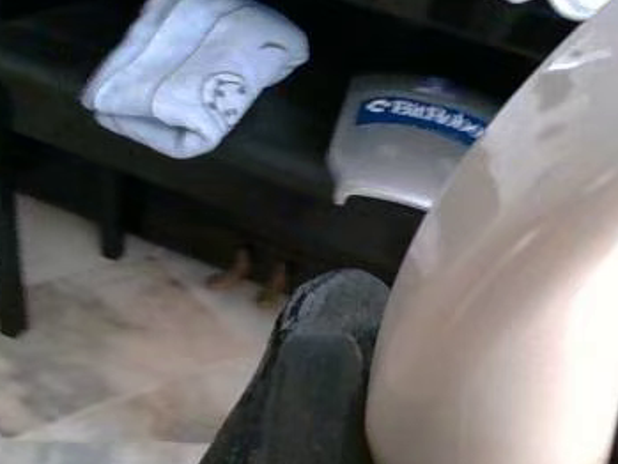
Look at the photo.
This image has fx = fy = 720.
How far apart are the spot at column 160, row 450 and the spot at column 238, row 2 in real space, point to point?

approx. 56.3 centimeters

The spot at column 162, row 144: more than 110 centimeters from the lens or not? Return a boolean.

false

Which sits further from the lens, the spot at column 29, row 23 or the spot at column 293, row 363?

the spot at column 29, row 23

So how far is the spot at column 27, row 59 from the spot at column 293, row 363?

approx. 85.3 centimeters

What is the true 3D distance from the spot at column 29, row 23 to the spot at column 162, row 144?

approx. 30.6 centimeters

